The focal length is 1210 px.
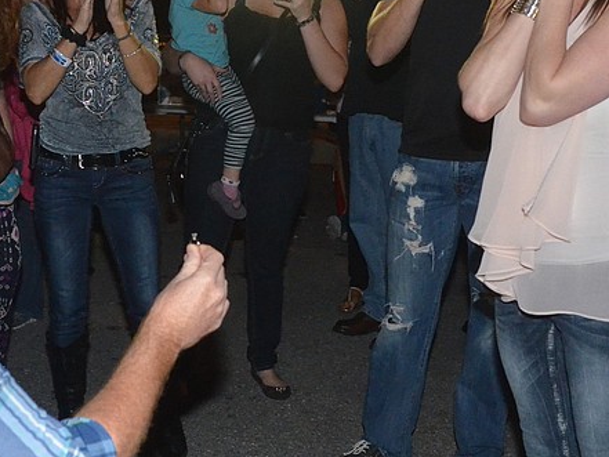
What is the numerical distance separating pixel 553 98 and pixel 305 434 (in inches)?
106

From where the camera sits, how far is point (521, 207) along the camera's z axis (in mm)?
3072

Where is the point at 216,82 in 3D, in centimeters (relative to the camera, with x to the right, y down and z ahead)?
(-39, -65, 535)

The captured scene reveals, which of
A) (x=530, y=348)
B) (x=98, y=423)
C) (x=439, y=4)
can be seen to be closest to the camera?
(x=98, y=423)

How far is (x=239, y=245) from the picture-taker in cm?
899

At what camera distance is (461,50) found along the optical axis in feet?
14.3

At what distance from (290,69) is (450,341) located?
6.56 ft

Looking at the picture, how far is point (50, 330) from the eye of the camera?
4732mm

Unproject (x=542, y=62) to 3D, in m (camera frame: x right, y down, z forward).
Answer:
(0.57, -0.40, 2.95)

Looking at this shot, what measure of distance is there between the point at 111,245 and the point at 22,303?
7.42 ft

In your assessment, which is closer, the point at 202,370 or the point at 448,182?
the point at 448,182

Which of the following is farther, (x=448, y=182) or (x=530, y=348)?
(x=448, y=182)

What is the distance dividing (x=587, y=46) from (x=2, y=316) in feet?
7.08

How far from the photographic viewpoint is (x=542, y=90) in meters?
2.95

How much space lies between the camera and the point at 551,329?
3153 millimetres

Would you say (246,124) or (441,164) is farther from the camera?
(246,124)

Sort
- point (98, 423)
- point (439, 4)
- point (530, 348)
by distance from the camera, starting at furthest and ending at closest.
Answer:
point (439, 4)
point (530, 348)
point (98, 423)

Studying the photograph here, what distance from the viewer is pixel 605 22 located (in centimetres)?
290

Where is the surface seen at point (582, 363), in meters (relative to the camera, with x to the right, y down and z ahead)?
(0.68, 0.33, 3.05)

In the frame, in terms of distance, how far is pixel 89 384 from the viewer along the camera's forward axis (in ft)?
19.7

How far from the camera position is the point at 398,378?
464 centimetres

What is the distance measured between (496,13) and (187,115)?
284 inches

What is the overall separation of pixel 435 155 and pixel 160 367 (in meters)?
2.40
